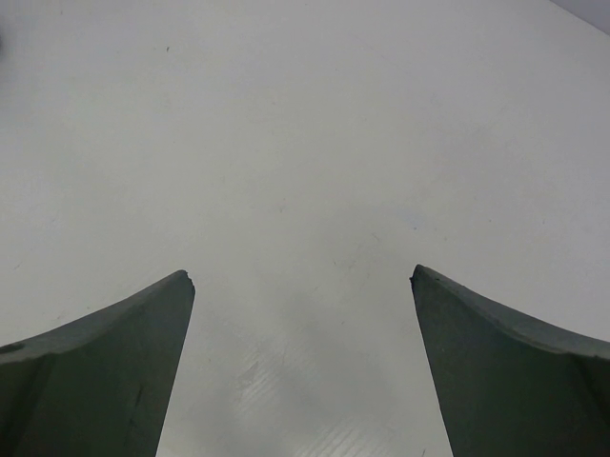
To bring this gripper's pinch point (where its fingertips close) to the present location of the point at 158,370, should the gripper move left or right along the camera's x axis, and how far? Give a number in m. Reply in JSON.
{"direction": "left", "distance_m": 0.045}

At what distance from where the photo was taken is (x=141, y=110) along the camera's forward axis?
35.5 cm

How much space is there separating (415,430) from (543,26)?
0.494 m

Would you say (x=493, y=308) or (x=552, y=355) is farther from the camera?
(x=493, y=308)

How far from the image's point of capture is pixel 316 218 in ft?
1.052

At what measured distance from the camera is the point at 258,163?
34.0 cm

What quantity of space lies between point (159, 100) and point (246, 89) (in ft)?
0.280

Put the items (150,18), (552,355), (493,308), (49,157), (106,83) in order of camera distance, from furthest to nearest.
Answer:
(150,18)
(106,83)
(49,157)
(493,308)
(552,355)

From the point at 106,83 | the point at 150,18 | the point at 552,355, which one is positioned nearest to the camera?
the point at 552,355

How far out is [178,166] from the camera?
0.332 meters

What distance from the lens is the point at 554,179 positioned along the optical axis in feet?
1.175

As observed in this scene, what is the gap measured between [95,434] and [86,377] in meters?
0.015

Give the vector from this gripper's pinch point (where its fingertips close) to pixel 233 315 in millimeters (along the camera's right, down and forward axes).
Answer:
(-53, 45, 132)

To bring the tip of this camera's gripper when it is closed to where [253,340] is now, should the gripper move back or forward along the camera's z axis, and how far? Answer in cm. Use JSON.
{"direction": "forward", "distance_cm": 12.5}

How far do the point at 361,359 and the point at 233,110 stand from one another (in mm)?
257

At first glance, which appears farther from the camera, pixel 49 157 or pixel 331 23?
pixel 331 23

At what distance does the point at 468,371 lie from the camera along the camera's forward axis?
3.94 inches

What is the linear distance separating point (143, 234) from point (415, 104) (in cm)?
29.3

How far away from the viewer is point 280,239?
310 millimetres

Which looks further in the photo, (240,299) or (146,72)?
(146,72)

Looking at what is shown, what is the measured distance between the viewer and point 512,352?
79 mm

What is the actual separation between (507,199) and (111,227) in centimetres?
35.0

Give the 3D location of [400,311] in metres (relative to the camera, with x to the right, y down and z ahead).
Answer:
(0.074, 0.062, 0.292)

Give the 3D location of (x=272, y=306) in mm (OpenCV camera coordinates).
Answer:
(-26, 56, 286)

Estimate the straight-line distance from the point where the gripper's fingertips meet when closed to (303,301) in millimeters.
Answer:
145

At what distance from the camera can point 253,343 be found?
27.4cm

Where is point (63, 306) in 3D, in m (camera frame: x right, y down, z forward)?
(-0.181, 0.054, 0.274)
